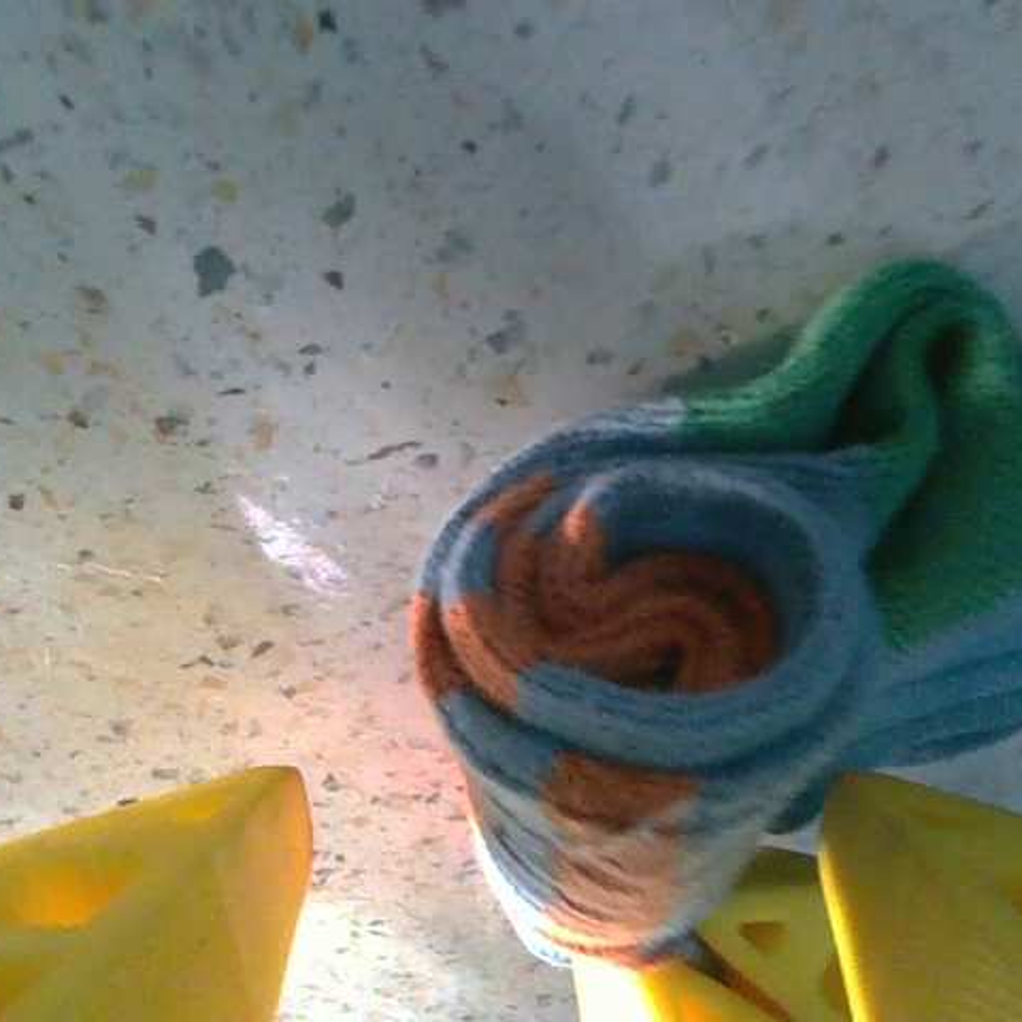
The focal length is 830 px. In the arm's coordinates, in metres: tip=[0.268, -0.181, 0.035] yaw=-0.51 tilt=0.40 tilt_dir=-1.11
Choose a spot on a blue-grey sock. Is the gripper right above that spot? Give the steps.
Blue-grey sock: pixel (616, 618)
Where the gripper would land: (562, 814)
Gap right in the picture ≈ 0.006 m
Gap up in the picture ≈ 0.028 m
Picture right, in the arm's axes = (cos(yaw), sin(yaw)) = (cos(-0.51), sin(-0.51)) = (0.873, -0.488)
Picture up, in the arm's axes = (-sin(yaw), cos(yaw)) = (0.488, 0.873)
Move = gap right × picture right + gap up × picture up = 0.006 × (0.873, -0.488) + 0.028 × (0.488, 0.873) = (0.019, 0.022) m
New position = tip + move = (0.268, -0.181) + (0.019, 0.022) = (0.287, -0.159) m
Distance to move = √(0.019² + 0.022²) = 0.029 m
Lined up (within 0.02 m)? 0.029 ≥ 0.02, so no
